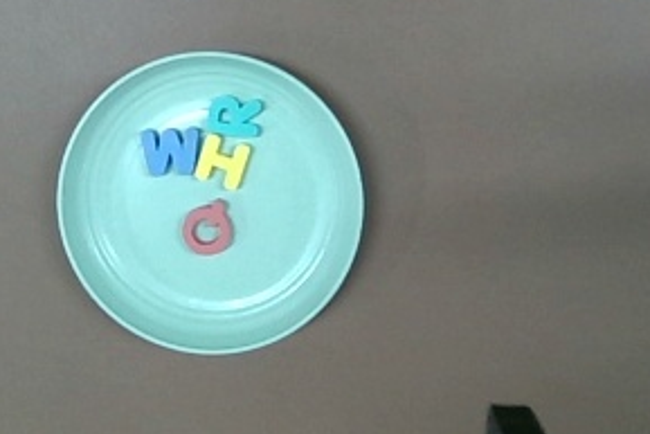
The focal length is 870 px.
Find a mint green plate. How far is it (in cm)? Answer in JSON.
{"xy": [237, 300], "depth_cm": 59.5}
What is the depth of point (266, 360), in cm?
60.4
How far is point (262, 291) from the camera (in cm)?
59.4
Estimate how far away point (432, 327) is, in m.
0.596
